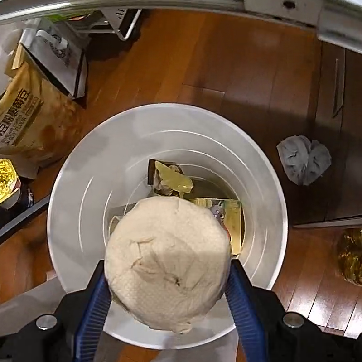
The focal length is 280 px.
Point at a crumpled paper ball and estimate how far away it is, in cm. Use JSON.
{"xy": [168, 266], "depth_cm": 10.1}
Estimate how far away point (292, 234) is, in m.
0.719
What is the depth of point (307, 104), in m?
0.737
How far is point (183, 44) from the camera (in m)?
0.849
